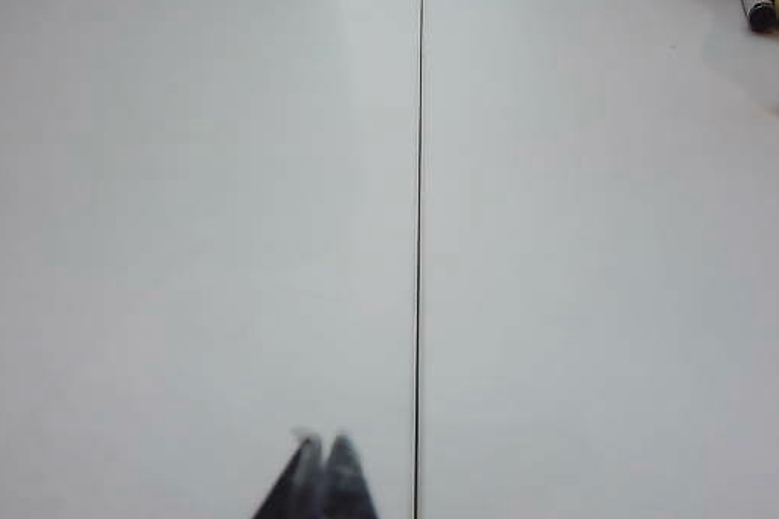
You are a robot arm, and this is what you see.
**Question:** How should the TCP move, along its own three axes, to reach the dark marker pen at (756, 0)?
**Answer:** Move the gripper 232 millimeters right, 54 millimeters down and 380 millimeters forward.

